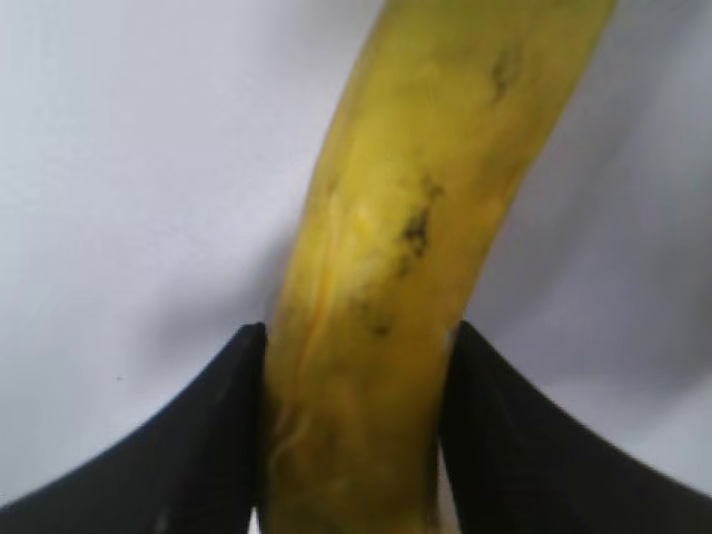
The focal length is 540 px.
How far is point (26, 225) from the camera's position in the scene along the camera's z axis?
0.459 ft

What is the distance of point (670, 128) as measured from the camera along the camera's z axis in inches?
4.77

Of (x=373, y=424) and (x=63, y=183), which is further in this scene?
(x=63, y=183)

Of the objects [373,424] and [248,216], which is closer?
[373,424]

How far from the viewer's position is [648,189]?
0.12 meters

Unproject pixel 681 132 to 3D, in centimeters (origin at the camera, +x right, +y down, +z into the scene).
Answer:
(7.1, -2.5, 12.1)

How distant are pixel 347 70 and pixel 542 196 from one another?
0.05m

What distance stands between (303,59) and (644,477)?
0.343ft

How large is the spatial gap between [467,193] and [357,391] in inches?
1.46

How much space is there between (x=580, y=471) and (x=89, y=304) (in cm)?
12.2

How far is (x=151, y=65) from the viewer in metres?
0.13

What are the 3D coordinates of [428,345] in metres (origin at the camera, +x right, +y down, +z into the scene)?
(0.012, 0.017, 0.092)

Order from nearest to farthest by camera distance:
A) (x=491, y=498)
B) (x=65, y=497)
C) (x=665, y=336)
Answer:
(x=65, y=497) < (x=491, y=498) < (x=665, y=336)

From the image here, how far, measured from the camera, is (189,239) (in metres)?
0.14

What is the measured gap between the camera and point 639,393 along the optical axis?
13.2cm

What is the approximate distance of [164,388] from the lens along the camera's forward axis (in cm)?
14.4

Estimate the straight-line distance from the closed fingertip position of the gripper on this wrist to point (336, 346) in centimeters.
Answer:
3.3

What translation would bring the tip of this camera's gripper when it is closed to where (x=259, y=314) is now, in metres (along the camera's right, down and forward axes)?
(-0.024, -0.008, 0.016)

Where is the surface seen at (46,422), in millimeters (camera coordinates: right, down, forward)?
(-84, 47, 148)

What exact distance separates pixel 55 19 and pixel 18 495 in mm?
128

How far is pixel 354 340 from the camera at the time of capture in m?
0.09

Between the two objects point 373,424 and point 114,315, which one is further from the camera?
point 114,315

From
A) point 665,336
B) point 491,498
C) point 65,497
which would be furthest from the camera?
point 665,336

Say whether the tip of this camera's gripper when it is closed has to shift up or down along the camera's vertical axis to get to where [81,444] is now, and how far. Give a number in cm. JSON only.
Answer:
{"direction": "down", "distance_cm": 2.8}

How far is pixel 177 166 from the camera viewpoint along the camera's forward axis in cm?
13.4

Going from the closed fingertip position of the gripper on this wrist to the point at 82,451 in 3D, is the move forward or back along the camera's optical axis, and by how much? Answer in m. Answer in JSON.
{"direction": "forward", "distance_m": 0.028}

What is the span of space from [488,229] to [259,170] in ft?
0.20
